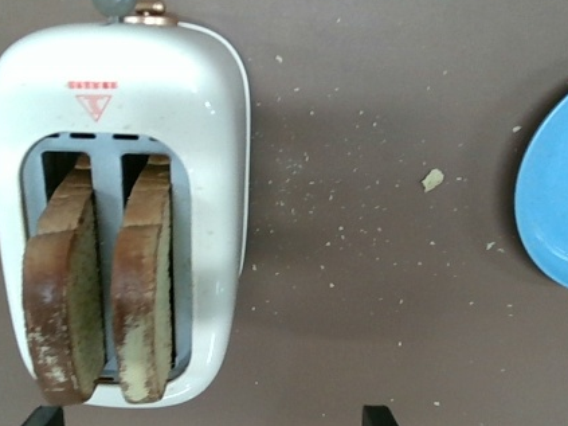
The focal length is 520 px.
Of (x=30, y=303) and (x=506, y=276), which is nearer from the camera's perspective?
(x=30, y=303)

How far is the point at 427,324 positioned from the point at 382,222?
0.111m

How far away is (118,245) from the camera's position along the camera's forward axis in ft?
0.724

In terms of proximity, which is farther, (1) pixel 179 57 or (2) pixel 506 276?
(2) pixel 506 276

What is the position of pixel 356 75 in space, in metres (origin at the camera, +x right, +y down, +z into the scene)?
(0.055, -0.106, 0.410)

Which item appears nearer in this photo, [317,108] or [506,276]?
[317,108]

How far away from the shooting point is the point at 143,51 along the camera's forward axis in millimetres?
248

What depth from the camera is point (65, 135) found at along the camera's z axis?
257 millimetres

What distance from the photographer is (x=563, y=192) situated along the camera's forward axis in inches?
17.29

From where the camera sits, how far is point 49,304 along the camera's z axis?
0.719ft

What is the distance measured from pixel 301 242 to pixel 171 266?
18.0 centimetres

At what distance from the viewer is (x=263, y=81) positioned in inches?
16.07

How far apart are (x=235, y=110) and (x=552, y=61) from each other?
269 mm

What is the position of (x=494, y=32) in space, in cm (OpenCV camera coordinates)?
(15.8, -13.5, 40.4)

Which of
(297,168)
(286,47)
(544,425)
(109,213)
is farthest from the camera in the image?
(544,425)

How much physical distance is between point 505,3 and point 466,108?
79 mm

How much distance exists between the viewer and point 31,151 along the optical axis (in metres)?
0.259

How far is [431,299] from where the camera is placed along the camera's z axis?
0.475m

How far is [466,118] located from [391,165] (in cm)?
6.8

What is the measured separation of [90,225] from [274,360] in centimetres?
27.8

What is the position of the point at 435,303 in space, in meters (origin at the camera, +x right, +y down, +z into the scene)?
(0.136, 0.081, 0.476)

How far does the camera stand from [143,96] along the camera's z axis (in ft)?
0.815

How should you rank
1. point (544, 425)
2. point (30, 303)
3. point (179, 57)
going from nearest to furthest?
point (30, 303) < point (179, 57) < point (544, 425)
